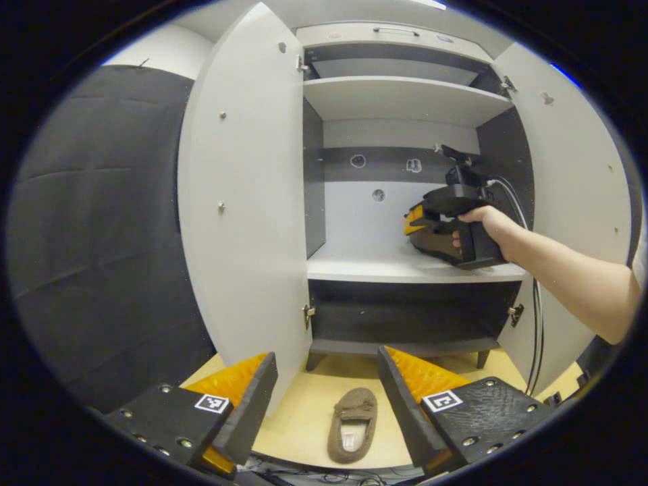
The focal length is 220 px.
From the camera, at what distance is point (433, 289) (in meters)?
0.594

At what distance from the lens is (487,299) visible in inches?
17.32

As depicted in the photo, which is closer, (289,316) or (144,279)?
(289,316)

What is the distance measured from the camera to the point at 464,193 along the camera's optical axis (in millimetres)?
231

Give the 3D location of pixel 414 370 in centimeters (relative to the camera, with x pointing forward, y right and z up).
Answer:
(9.8, 5.3, -8.5)

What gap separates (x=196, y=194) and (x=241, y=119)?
111mm

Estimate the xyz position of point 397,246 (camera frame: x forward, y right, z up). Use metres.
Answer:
(0.578, 0.207, -0.011)

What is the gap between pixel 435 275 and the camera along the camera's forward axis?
34.8 centimetres

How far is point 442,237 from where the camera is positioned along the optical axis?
0.398 meters

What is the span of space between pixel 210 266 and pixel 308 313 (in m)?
0.275

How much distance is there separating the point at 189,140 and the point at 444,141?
0.661m

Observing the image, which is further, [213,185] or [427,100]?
[427,100]

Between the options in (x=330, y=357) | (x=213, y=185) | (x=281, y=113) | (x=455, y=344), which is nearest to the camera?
(x=213, y=185)

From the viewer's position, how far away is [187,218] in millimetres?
131

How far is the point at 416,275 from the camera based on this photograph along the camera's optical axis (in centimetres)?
35.6

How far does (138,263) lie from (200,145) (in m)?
0.868

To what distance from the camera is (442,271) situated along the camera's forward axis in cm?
36.3

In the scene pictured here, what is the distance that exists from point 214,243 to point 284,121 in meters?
0.236

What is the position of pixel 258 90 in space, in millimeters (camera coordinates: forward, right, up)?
(191, -79, 214)

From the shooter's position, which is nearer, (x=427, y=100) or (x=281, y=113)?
(x=281, y=113)

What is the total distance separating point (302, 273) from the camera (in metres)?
0.371

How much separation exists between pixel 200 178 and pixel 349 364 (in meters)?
0.560

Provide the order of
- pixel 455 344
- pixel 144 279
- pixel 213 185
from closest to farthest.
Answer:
pixel 213 185 < pixel 455 344 < pixel 144 279
